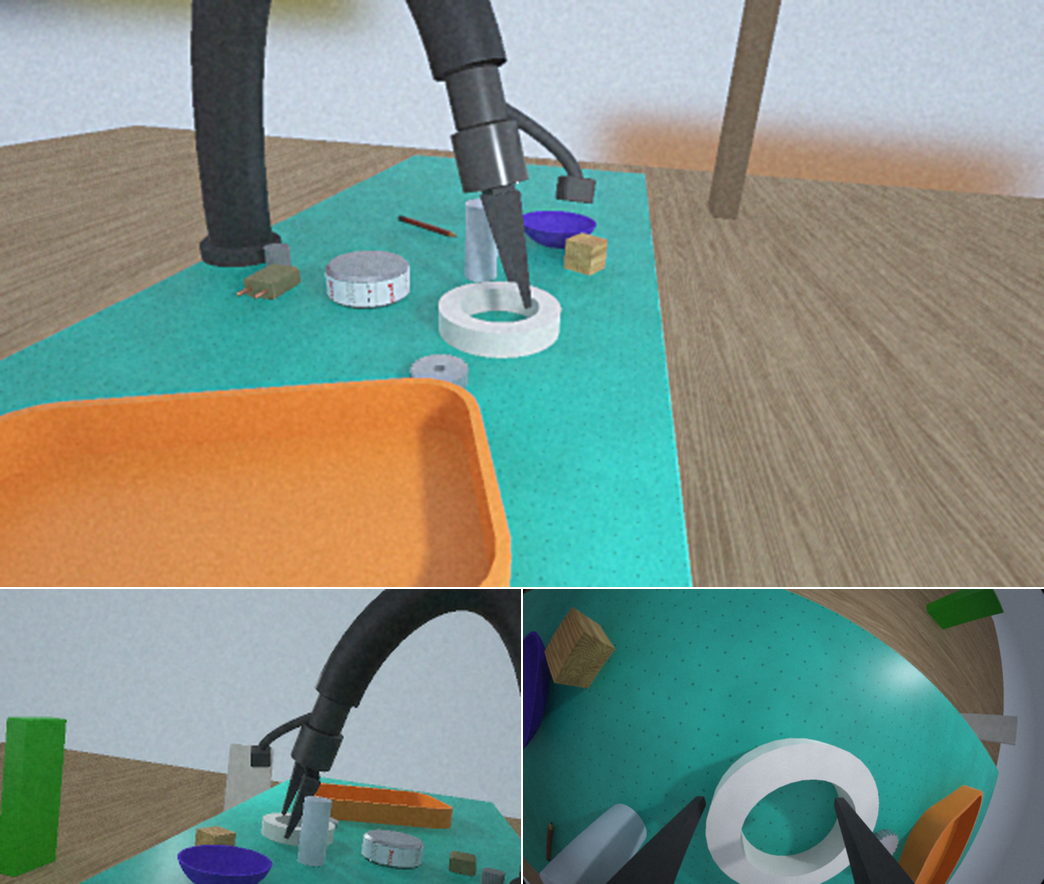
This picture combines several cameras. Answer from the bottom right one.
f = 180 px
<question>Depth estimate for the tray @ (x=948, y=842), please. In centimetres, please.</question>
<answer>20.9cm.</answer>
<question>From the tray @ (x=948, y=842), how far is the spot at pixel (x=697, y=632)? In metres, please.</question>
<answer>Roughly 0.473m.</answer>
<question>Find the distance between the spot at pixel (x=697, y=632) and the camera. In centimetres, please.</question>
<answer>9.6cm from the camera.</answer>
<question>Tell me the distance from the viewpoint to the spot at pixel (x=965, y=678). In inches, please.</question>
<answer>About 45.6in.</answer>
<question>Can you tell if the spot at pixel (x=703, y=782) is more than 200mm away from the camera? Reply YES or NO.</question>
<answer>NO</answer>
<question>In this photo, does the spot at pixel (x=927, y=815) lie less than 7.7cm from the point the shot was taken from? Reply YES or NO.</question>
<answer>NO</answer>
